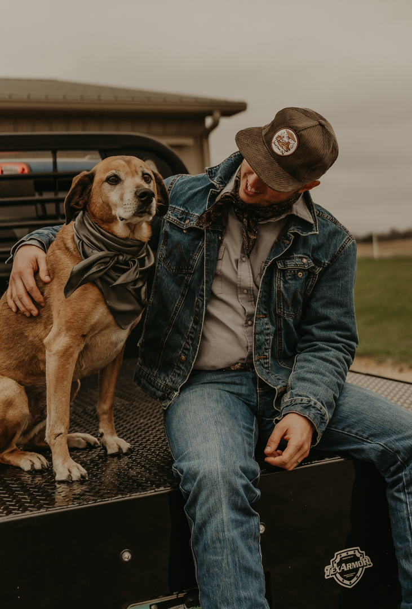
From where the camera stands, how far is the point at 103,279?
2053 mm

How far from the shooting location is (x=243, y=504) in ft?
5.16

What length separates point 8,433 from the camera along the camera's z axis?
6.57 ft

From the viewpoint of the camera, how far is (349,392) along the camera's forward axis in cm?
218

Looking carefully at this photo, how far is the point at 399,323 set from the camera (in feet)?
35.4

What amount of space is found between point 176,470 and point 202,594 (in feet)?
1.22

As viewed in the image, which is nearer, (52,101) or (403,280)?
(52,101)

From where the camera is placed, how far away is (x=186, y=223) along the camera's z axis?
88.4 inches

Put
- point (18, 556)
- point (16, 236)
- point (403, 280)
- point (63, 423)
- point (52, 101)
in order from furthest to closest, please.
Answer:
point (403, 280) → point (52, 101) → point (16, 236) → point (63, 423) → point (18, 556)

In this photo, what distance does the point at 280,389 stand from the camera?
2125mm

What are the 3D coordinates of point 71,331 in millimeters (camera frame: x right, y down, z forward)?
(-537, 109, 2029)

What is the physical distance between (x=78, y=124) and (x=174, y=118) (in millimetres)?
1978

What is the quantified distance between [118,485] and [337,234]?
141 centimetres

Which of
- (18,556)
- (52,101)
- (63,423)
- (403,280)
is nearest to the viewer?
(18,556)

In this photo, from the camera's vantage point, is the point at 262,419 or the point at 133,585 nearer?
the point at 133,585

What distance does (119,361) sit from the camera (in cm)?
235

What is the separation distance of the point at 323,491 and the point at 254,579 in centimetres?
41

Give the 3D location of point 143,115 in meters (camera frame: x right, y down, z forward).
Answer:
(-1.26, -3.81, 10.28)

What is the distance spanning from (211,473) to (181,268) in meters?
0.93

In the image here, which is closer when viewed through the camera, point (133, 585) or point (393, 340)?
point (133, 585)

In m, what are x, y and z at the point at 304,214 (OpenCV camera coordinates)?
(0.43, -0.40, 2.24)

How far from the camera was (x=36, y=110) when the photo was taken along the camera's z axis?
9180 millimetres

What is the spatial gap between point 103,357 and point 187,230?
2.18 ft
